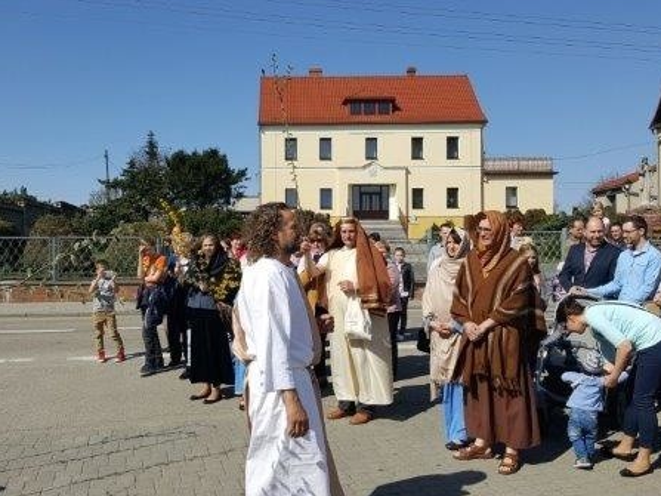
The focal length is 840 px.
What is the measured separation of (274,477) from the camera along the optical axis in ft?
14.0

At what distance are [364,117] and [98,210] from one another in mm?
22091

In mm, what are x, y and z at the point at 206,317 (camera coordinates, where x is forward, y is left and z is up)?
(9044, 1336, -747)

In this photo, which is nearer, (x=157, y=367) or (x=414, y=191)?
(x=157, y=367)

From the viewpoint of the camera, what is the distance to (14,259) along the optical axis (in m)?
21.0

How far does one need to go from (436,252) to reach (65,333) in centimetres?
799

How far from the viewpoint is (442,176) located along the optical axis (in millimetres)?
58974

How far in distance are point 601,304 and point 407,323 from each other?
9.89 meters

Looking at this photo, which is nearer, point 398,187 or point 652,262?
point 652,262

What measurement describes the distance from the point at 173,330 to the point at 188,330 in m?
1.04

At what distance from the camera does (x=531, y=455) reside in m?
6.69

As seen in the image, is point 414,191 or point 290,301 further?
point 414,191

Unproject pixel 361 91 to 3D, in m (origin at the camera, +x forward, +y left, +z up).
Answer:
(61.00, -2.24, 11.32)

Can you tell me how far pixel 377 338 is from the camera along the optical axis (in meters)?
7.89

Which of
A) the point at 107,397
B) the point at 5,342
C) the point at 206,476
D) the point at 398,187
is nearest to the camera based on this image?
the point at 206,476

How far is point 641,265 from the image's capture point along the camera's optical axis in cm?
777

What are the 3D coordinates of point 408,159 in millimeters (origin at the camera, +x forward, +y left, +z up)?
(59140, -5467, 6200)

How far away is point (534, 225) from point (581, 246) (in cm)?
3136

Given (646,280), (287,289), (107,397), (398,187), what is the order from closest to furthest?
(287,289) < (646,280) < (107,397) < (398,187)

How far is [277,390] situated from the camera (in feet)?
13.7

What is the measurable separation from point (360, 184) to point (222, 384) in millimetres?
49889

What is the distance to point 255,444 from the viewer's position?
14.2 ft

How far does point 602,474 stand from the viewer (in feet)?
20.2
